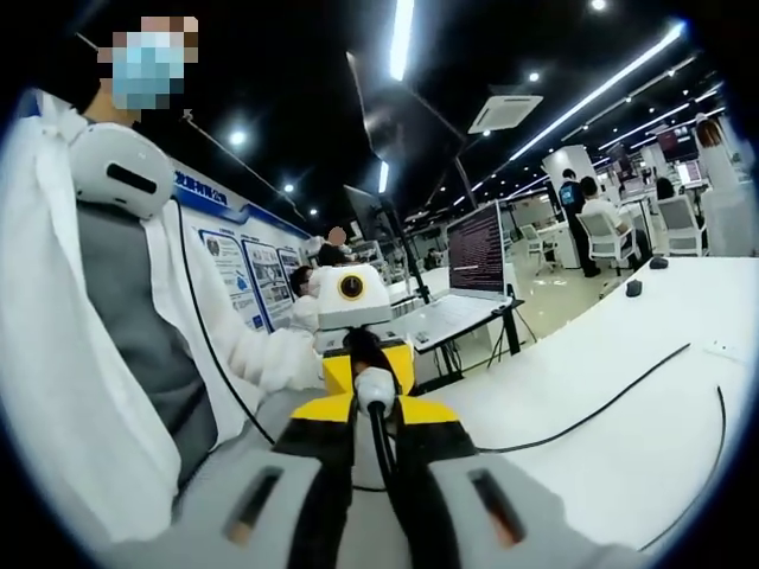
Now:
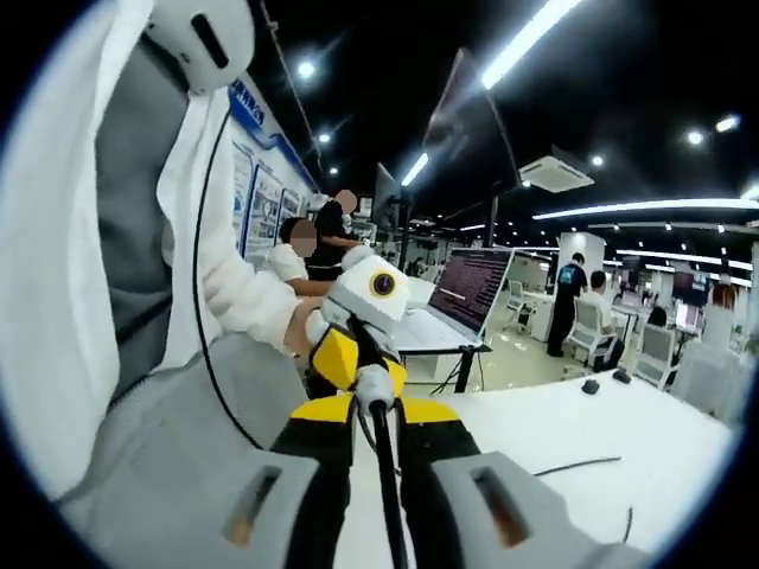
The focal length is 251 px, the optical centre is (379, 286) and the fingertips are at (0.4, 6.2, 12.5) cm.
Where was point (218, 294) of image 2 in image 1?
[247, 366]
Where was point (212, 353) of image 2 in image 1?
[261, 416]
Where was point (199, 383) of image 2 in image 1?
[261, 444]
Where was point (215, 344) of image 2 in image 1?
[261, 407]
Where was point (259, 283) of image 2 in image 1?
[275, 343]
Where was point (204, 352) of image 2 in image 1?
[255, 417]
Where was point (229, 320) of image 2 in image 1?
[267, 383]
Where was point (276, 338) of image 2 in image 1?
[314, 379]
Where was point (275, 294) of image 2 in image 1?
[294, 344]
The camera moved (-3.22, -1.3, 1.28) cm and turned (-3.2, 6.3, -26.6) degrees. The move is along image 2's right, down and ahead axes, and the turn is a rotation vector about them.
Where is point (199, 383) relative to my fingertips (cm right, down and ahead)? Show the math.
Same point in image 1: (261, 444)
Lens distortion: noticeable, but triangulation still works here
With the camera's turn undone = (261, 444) rotated by (3.2, -6.3, 26.6) degrees = (170, 358)
Shift in x = 170 − 199 = -29 px
Pixels from centre = 170 − 379 = -209 px
Depth = (focal length × move right − pixels from centre × move ahead) ÷ shift = (251 × (-3.22) − (-209) × 1.28) ÷ (-29) = (-808.22 − (-267.52)) ÷ (-29) = -540.7 ÷ (-29) = 18.6 cm
Right of the camera ≈ -17.6 cm
Down from the camera ≈ 9.5 cm
From the fingertips = (right, down, depth) − fingertips = (-17.6, 9.5, 18.6) − (0.4, 6.2, 12.5) = (-18.0, 3.3, 6.1) cm
Would the fingertips close on that exact spot? no
